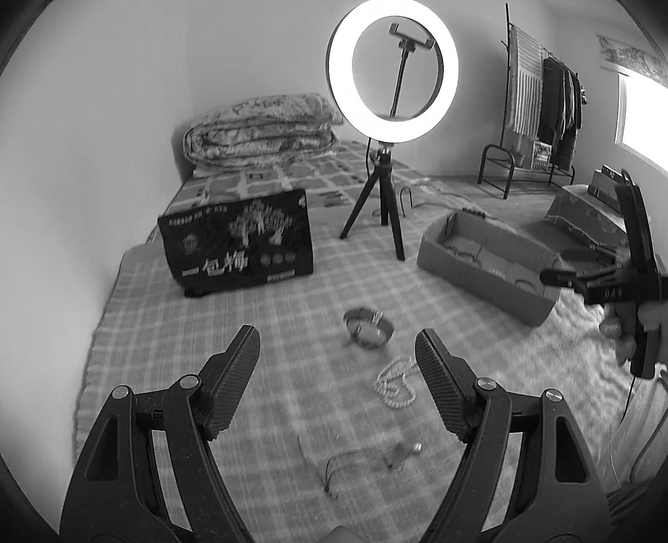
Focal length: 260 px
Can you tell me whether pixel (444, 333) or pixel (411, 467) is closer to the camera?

That would be pixel (411, 467).

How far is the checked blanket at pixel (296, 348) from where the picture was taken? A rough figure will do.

The checked blanket at pixel (296, 348) sits about 0.32m away.

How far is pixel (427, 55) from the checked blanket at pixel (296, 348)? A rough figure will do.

It's about 2.10m.

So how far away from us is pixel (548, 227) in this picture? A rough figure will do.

Around 1.32m.

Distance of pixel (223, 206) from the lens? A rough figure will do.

Pixel (223, 206) sits about 0.35m away.

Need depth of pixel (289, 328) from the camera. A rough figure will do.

Around 0.35m.

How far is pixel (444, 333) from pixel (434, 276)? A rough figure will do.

They're about 0.13m apart.

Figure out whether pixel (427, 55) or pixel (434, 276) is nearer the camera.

Pixel (434, 276) is nearer the lens.

